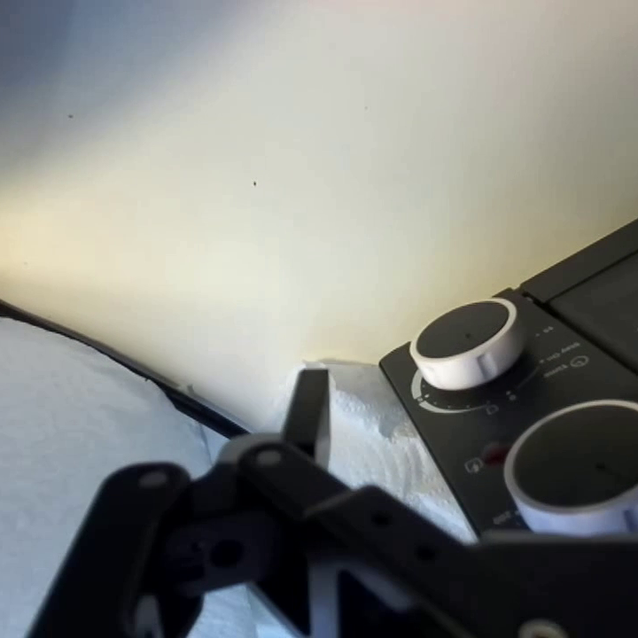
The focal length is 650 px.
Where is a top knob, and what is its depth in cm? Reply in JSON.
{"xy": [467, 348], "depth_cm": 22.4}
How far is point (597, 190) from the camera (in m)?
0.300
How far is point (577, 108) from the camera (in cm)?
28.9
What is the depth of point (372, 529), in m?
0.090
